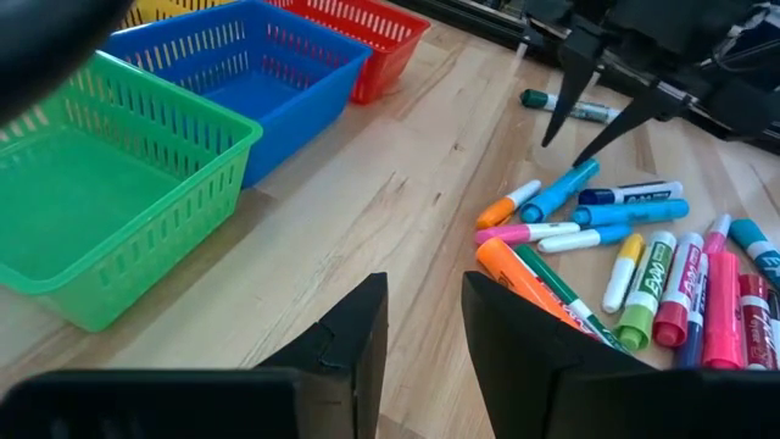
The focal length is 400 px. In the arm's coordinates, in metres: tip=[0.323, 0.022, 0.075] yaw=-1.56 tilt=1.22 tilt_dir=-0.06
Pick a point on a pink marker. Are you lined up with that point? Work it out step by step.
Pink marker: pixel (722, 357)
Spot straight below the gripper: (375, 421)
Gap right in the image ≈ 0.191 m
Gap up in the image ≈ 0.046 m
Image right, in the arm's axes = (cos(yaw), sin(yaw)) = (cos(-1.56), sin(-1.56)) = (0.011, -1.000)
Image up, in the arm's axes = (-sin(yaw), cos(yaw)) = (1.000, 0.011)
Move = gap right × image right + gap up × image up = 0.191 × (0.011, -1.000) + 0.046 × (1.000, 0.011) = (0.048, -0.190) m
New position = tip + move = (0.323, 0.022) + (0.048, -0.190) = (0.371, -0.168) m
Distance to move = √(0.048² + (-0.190)²) = 0.196 m
Lined up (within 0.02 m)? 0.196 ≥ 0.02, so no
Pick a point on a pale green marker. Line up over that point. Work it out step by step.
Pale green marker: pixel (635, 324)
Spot straight below the gripper: (375, 421)
Gap right in the image ≈ 0.145 m
Gap up in the image ≈ 0.060 m
Image right, in the arm's axes = (cos(yaw), sin(yaw)) = (cos(-1.56), sin(-1.56)) = (0.011, -1.000)
Image up, in the arm's axes = (-sin(yaw), cos(yaw)) = (1.000, 0.011)
Move = gap right × image right + gap up × image up = 0.145 × (0.011, -1.000) + 0.060 × (1.000, 0.011) = (0.062, -0.144) m
New position = tip + move = (0.323, 0.022) + (0.062, -0.144) = (0.385, -0.122) m
Distance to move = √(0.062² + (-0.144)²) = 0.157 m
Already lined up (within 0.02 m)? 0.157 ≥ 0.02, so no
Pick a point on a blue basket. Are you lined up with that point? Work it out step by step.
Blue basket: pixel (239, 50)
Spot straight below the gripper: (375, 421)
Gap right in the image ≈ -0.129 m
Gap up in the image ≈ 0.262 m
Image right, in the arm's axes = (cos(yaw), sin(yaw)) = (cos(-1.56), sin(-1.56)) = (0.011, -1.000)
Image up, in the arm's axes = (-sin(yaw), cos(yaw)) = (1.000, 0.011)
Move = gap right × image right + gap up × image up = -0.129 × (0.011, -1.000) + 0.262 × (1.000, 0.011) = (0.261, 0.132) m
New position = tip + move = (0.323, 0.022) + (0.261, 0.132) = (0.584, 0.154) m
Distance to move = √(0.261² + 0.132²) = 0.292 m
Lined up (within 0.02 m)? 0.292 ≥ 0.02, so no
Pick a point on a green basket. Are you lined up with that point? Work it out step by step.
Green basket: pixel (123, 154)
Spot straight below the gripper: (375, 421)
Gap right in the image ≈ -0.158 m
Gap up in the image ≈ 0.129 m
Image right, in the arm's axes = (cos(yaw), sin(yaw)) = (cos(-1.56), sin(-1.56)) = (0.011, -1.000)
Image up, in the arm's axes = (-sin(yaw), cos(yaw)) = (1.000, 0.011)
Move = gap right × image right + gap up × image up = -0.158 × (0.011, -1.000) + 0.129 × (1.000, 0.011) = (0.127, 0.159) m
New position = tip + move = (0.323, 0.022) + (0.127, 0.159) = (0.450, 0.181) m
Distance to move = √(0.127² + 0.159²) = 0.203 m
Lined up (within 0.02 m)? 0.203 ≥ 0.02, so no
